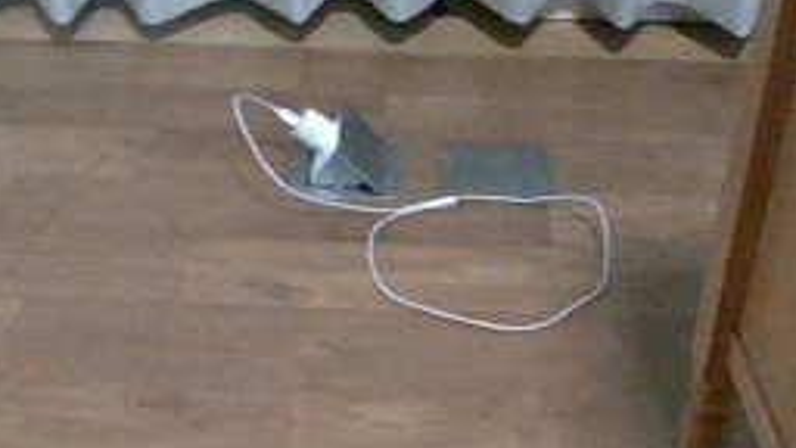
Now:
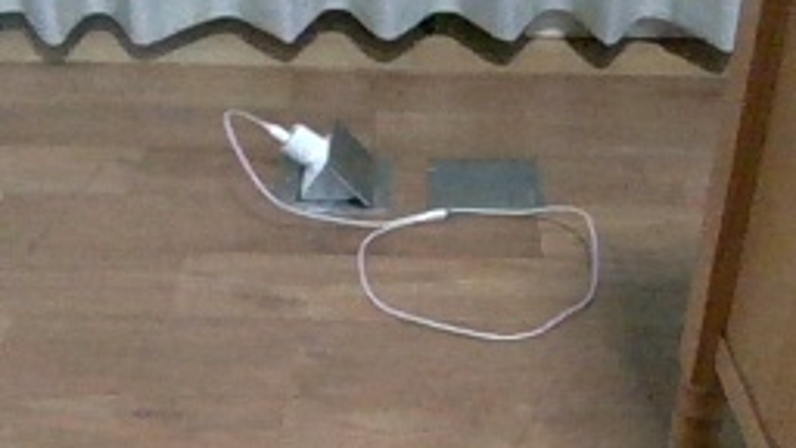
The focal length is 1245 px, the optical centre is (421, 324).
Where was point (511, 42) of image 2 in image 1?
[523, 24]
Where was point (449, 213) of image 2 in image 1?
[459, 200]
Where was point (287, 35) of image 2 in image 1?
[297, 16]
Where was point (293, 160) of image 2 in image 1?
[303, 144]
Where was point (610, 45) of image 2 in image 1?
[624, 28]
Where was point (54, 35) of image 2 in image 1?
[62, 14]
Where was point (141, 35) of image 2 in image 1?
[150, 15]
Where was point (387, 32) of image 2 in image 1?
[398, 14]
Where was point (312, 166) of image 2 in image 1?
[322, 151]
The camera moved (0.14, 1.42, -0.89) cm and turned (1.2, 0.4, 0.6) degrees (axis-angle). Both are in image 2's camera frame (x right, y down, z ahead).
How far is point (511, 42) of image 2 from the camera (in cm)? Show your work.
Match in image 1: (523, 24)
Lens distortion: small
Without the rotation = (523, 24) rotated by (-1.2, -0.4, -0.6) degrees = (511, 51)
Disparity in y = 51 - 42 = 9 px, too small to triangulate
Depth ≈ 163.8 cm
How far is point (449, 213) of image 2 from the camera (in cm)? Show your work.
Match in image 1: (459, 200)
Lens distortion: small
Without the rotation = (459, 200) rotated by (-1.2, -0.4, -0.6) degrees = (449, 226)
Disparity in y = 226 - 213 = 13 px
Pixels from centre = 226 - 324 = -98 px
Depth = (focal length × move down - pixels from centre × move ahead) / disparity = (1245 × 1.42 - (-98) × (-0.89)) / 13 = (1767.9 - 87.22) / 13 = 1680.68 / 13 = 129.3 cm
